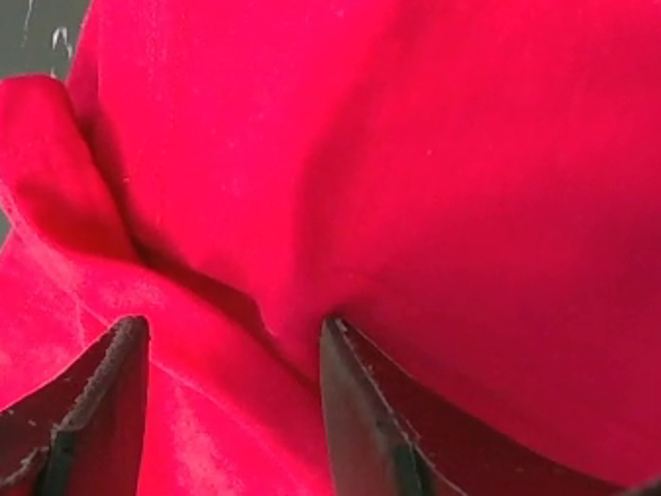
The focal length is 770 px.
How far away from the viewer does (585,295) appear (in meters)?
0.119

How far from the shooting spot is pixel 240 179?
0.148 metres

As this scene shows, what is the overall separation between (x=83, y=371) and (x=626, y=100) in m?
0.086

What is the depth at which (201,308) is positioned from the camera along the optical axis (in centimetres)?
15.5

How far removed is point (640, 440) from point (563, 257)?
29 millimetres

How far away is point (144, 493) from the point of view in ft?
0.621

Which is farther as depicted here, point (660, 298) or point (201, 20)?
point (201, 20)

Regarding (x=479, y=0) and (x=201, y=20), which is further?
(x=201, y=20)

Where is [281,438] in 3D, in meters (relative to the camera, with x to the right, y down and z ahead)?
(-0.010, 0.038, 0.156)

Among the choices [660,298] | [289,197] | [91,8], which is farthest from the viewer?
[91,8]

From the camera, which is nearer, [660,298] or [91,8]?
[660,298]

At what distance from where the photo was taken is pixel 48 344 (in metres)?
0.208

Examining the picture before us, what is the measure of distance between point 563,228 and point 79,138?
107 mm

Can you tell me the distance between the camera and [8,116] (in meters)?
0.166

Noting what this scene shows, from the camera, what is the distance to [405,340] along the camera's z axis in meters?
0.138

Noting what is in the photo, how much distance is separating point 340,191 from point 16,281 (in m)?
0.119

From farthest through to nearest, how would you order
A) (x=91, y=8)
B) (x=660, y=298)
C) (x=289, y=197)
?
1. (x=91, y=8)
2. (x=289, y=197)
3. (x=660, y=298)

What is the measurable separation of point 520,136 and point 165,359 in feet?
0.277

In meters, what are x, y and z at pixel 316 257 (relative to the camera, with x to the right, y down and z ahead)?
(-0.003, 0.002, 0.142)

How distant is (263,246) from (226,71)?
3.4 cm

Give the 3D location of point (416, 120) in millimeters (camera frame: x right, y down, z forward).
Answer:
(14, -21, 127)

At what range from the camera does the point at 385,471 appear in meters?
0.089

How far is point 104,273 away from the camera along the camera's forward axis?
0.529 ft
